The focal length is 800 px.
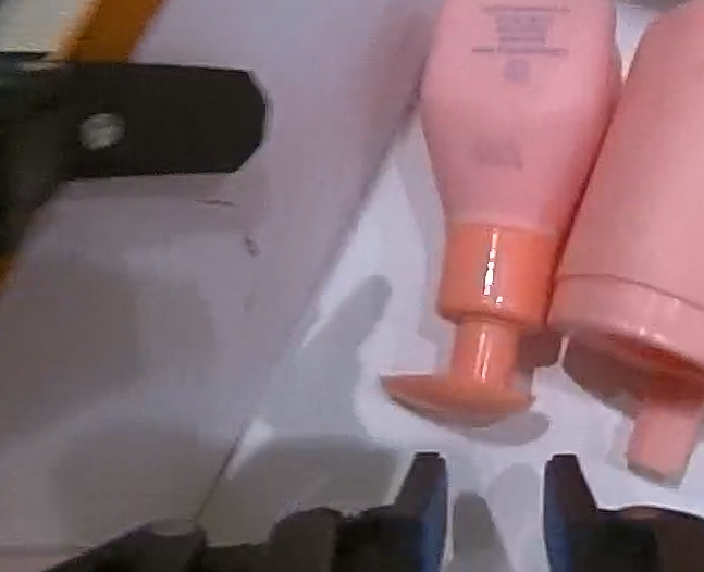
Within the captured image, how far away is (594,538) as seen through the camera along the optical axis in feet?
0.316

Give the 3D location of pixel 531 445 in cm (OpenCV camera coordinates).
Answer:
(4.0, 3.6, 18.3)

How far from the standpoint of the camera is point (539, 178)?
0.157 meters

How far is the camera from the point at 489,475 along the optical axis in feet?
0.608

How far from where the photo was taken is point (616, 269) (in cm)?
13.8

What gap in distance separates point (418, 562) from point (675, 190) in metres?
0.079

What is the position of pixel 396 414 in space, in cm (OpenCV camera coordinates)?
(1.0, 3.1, 19.5)

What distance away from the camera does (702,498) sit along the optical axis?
16.5 cm

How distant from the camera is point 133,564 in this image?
84 mm

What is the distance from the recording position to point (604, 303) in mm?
139

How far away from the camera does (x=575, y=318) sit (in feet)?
0.471

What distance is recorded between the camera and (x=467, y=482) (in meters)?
0.187

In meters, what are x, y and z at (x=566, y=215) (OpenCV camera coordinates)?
(0.043, -0.014, 0.161)

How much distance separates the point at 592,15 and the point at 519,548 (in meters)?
0.118

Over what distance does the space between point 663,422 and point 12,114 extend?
0.423ft
